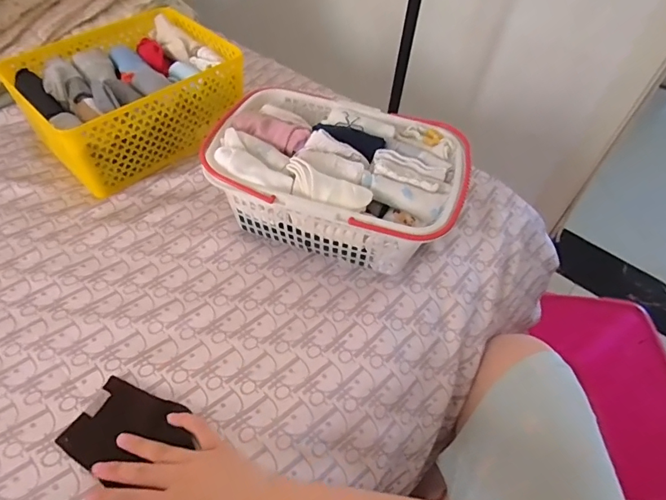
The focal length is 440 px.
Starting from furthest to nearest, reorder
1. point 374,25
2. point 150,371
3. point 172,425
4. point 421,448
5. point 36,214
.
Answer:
point 374,25, point 36,214, point 421,448, point 150,371, point 172,425

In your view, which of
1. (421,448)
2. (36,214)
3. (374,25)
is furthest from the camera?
(374,25)

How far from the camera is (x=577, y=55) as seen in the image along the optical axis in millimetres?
897

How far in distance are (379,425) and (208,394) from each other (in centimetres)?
17.4

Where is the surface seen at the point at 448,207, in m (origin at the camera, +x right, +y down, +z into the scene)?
(0.119, -0.044, 0.460)

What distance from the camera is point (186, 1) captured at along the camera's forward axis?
82.9 centimetres

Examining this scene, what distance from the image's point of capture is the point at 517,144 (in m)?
1.09

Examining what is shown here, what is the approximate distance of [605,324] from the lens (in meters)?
0.90

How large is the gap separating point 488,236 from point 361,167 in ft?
0.69

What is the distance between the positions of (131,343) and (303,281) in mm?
198

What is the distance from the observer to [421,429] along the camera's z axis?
47.4cm

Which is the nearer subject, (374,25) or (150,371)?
(150,371)

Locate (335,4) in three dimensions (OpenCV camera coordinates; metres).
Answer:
(0.005, -0.653, 1.162)

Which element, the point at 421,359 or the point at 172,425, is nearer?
the point at 172,425

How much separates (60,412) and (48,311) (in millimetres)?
117

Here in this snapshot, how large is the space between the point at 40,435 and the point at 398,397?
346mm

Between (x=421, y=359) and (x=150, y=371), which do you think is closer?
(x=150, y=371)

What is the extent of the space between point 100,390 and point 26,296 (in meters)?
0.15

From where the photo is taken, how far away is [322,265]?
0.54m

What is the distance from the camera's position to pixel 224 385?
17.06 inches

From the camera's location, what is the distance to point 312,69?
1.42 meters

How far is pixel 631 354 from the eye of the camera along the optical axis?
2.876 ft

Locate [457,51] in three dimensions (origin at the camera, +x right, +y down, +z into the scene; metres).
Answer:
(0.295, -0.475, 1.054)
